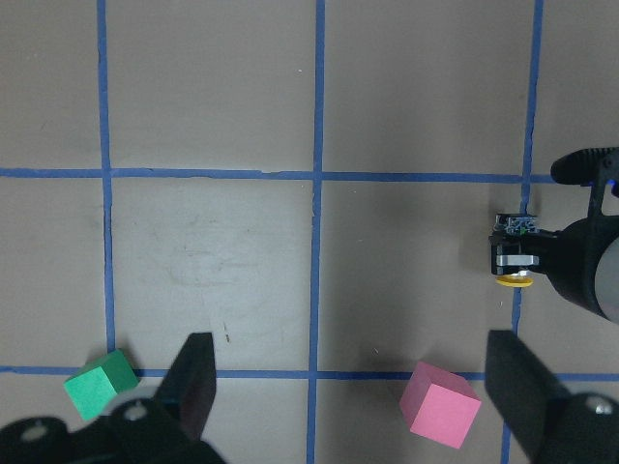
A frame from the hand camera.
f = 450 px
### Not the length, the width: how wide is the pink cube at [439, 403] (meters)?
Approx. 0.080 m

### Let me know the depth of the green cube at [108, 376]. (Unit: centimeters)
Approx. 48.5 cm

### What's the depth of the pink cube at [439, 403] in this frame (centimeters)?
Approx. 47.8 cm

